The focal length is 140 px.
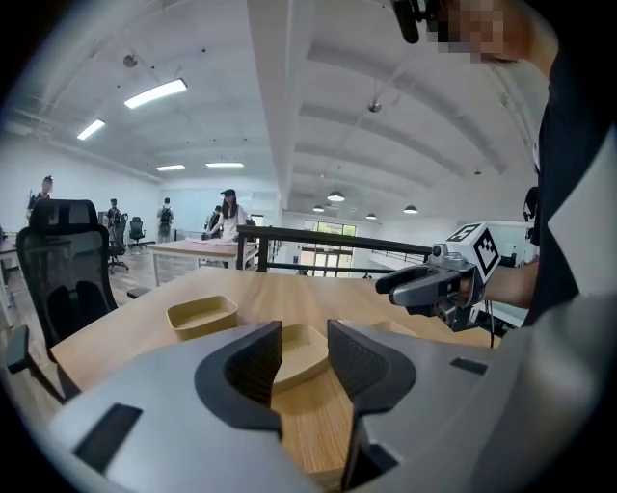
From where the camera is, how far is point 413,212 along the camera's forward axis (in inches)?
185.51

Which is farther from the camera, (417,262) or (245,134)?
(417,262)

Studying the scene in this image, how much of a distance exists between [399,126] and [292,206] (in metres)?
5.056

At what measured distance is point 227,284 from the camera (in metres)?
0.584

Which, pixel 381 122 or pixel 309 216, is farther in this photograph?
pixel 309 216

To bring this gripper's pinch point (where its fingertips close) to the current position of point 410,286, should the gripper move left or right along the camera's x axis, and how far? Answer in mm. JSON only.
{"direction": "right", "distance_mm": 122}

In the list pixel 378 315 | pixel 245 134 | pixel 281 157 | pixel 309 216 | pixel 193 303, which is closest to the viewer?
pixel 193 303

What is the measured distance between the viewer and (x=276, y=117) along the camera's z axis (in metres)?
1.252

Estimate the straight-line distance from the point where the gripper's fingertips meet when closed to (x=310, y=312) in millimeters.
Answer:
384

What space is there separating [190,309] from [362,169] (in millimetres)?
5721

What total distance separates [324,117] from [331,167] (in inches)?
81.93

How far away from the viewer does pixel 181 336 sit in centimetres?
21.8

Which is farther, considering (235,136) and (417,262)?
(417,262)

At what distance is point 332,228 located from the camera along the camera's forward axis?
677.3 centimetres

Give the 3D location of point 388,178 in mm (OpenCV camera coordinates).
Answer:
(3093, -2675, 4804)

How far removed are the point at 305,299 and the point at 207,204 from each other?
595.8cm

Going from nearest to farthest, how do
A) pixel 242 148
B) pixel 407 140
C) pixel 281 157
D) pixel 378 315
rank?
pixel 378 315, pixel 281 157, pixel 407 140, pixel 242 148

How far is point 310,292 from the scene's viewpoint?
0.628 meters

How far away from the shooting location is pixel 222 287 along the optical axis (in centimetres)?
55.2

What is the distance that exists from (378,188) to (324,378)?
21.568 feet

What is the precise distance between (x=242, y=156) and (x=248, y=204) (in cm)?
175.4

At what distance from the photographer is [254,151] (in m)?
4.093

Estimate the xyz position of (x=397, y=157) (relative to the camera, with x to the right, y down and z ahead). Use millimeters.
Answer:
(2829, -2848, 3658)

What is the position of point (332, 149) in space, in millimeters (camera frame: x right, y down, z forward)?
(781, -3031, 3912)

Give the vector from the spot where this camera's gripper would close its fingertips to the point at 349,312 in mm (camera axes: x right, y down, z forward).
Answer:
(142, 169, 365)

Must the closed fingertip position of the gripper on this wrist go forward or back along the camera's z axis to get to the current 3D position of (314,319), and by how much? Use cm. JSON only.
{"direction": "forward", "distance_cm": 31.2}

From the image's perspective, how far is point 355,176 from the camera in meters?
5.086
